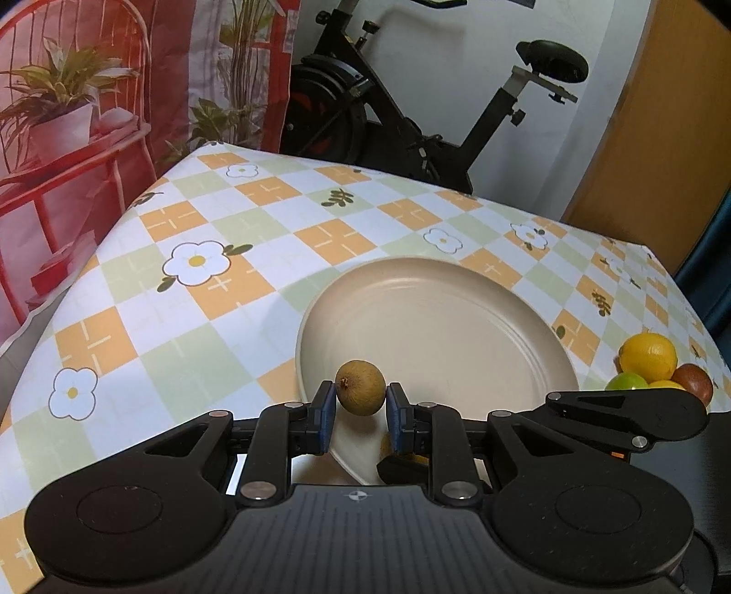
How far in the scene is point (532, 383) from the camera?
0.744 ft

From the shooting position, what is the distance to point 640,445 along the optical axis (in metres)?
0.092

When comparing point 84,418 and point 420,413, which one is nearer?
point 420,413

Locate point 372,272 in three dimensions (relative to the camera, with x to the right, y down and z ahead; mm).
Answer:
(7, -26, 248)

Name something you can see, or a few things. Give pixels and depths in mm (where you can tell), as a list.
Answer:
- beige plate (457,328): 250 mm
- reddish-brown fruit (692,383)
- small round brownish-yellow fruit (360,393): 142 mm
- exercise bike (396,141): 999 mm
- lemon (648,357): 230 mm
- green fruit (626,382): 206 mm

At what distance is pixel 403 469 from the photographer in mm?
149

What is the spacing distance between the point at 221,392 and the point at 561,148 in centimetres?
133.6

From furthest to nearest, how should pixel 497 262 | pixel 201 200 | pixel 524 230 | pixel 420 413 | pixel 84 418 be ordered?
1. pixel 524 230
2. pixel 497 262
3. pixel 201 200
4. pixel 84 418
5. pixel 420 413

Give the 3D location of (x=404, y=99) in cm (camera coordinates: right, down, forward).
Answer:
(15.9, -81.6, 115.2)

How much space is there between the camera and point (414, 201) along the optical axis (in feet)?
1.301

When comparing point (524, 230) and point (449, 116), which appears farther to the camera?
point (449, 116)

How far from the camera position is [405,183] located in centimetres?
42.9

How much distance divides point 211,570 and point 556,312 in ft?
1.139

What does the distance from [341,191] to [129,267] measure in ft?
0.792

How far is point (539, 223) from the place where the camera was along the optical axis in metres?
0.452

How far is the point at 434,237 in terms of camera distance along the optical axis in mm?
347

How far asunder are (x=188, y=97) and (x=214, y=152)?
1.395 ft

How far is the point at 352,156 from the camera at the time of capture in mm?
1110
